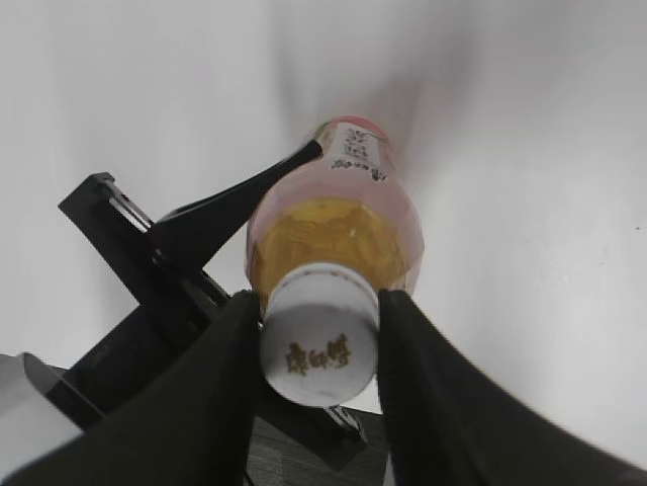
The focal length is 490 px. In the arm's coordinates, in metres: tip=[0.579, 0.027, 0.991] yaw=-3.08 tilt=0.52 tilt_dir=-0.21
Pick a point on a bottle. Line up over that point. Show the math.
Bottle: pixel (334, 224)
Spot straight below the gripper: (321, 329)
Offset right in the picture ≈ -0.007 m, after correcting for the viewing angle (in raw pixels, the point is right of the landing spot)
Offset up in the picture ≈ 0.020 m
Picture right, in the arm's axes = (cos(yaw), sin(yaw)) = (cos(-3.08), sin(-3.08)) = (-0.998, -0.062)
Picture up, in the arm's axes = (-sin(yaw), cos(yaw)) = (0.062, -0.998)
Move = offset right · picture right + offset up · picture up = -0.007 · (-0.998, -0.062) + 0.020 · (0.062, -0.998) = (0.008, -0.020) m
New position = tip + move = (0.579, 0.027) + (0.008, -0.020) = (0.587, 0.007) m
Distance to move = √(0.008² + (-0.020)²) = 0.022 m
Lined up to begin with (within 0.02 m)? 0.022 ≥ 0.02, so no
